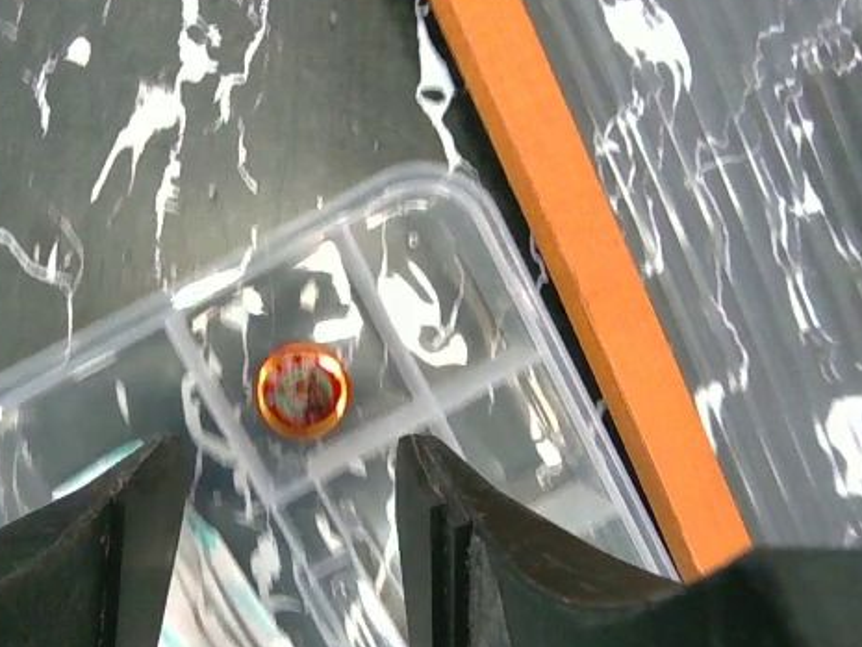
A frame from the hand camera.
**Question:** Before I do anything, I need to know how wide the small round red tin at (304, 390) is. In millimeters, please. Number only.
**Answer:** 26

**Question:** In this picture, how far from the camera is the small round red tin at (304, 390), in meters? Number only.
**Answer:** 0.196

